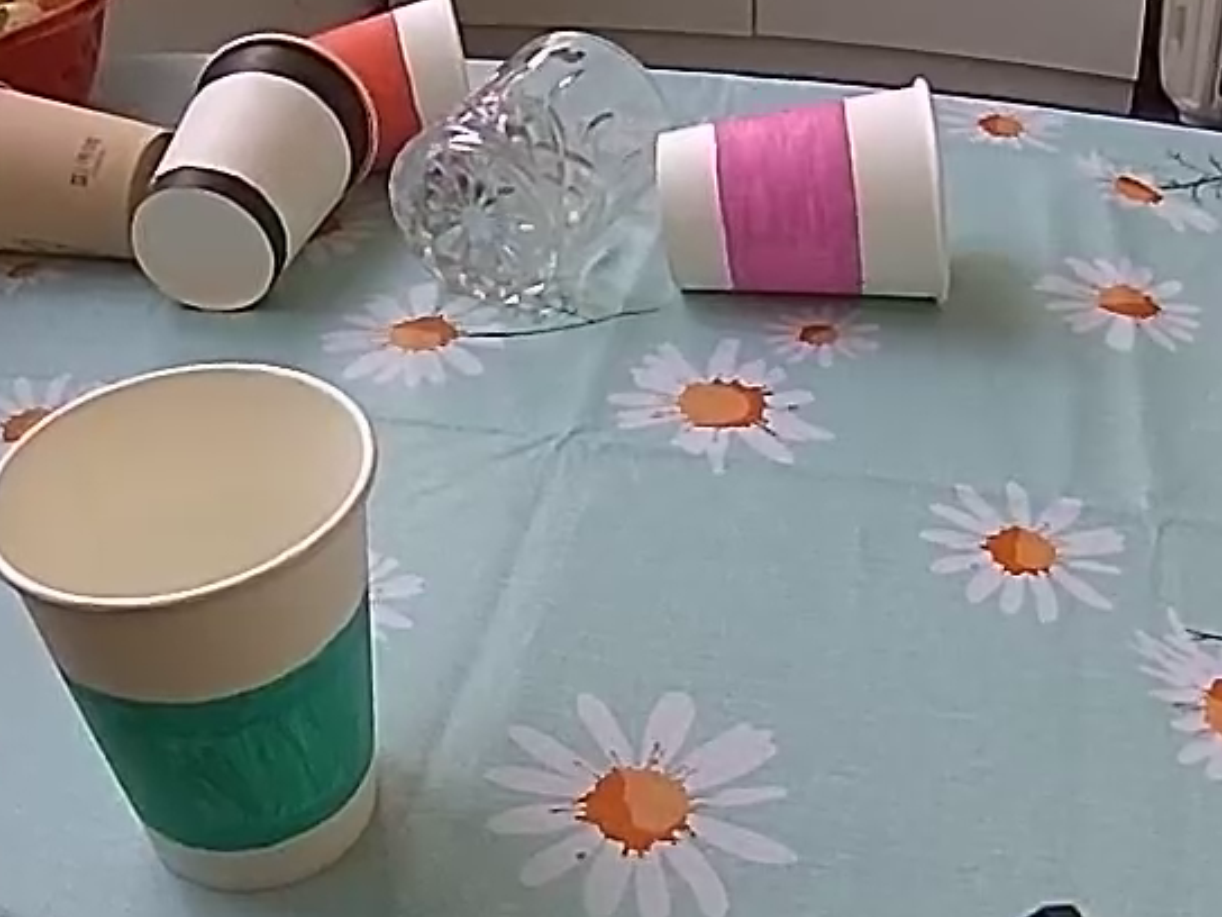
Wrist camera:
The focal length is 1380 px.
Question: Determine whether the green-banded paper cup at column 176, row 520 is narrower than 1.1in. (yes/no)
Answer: no

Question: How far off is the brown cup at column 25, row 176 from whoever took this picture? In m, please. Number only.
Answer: 0.488

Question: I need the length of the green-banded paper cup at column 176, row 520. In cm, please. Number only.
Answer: 10.4

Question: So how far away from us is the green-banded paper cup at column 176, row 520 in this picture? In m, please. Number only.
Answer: 0.278

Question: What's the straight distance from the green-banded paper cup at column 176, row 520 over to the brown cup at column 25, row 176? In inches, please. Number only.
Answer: 10.7

